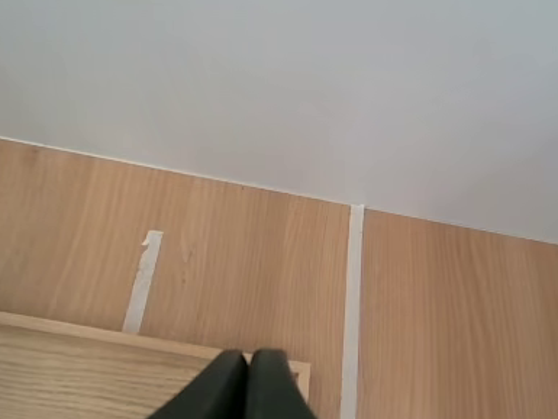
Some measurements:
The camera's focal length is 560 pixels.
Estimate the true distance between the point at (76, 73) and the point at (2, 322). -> Looks like 175 mm.
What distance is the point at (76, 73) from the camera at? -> 398 mm from the camera.
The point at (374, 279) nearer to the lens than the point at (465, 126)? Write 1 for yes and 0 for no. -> 0
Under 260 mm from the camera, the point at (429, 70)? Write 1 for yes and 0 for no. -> 0
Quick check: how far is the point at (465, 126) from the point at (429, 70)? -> roughly 63 mm
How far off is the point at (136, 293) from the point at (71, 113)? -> It comes to 145 mm.
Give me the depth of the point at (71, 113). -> 437 mm.
